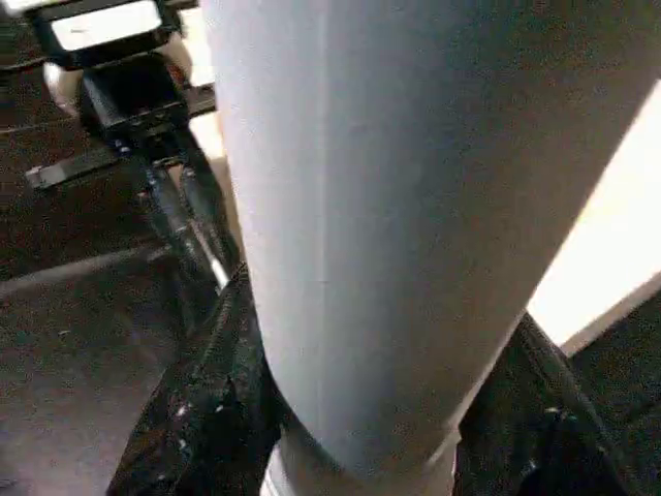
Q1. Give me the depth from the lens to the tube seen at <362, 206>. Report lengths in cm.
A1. The tube seen at <362, 206> sits about 4.6 cm away.

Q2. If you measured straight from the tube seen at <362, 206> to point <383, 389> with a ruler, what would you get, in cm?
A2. 3.2 cm or so.

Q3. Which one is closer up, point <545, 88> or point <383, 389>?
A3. Closer: point <545, 88>

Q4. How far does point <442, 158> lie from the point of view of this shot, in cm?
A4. The depth is 4.1 cm.

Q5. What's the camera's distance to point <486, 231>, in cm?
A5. It's 4.7 cm away.

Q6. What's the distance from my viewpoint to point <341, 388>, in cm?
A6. Maybe 6.4 cm.

